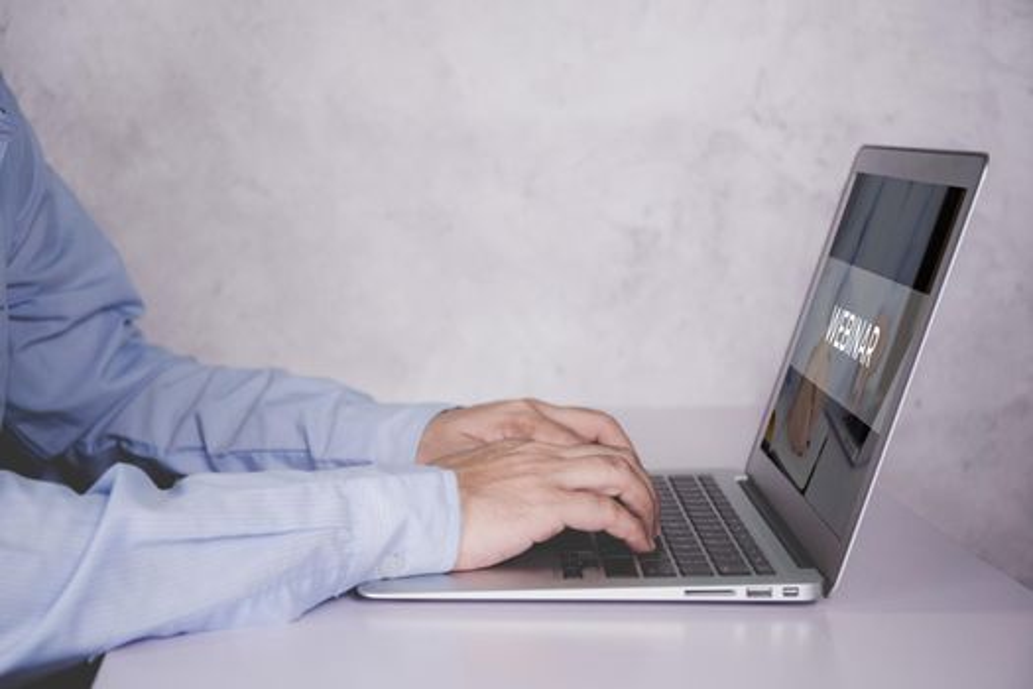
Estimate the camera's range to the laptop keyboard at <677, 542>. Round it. It's roughly 38 inches from the lens.
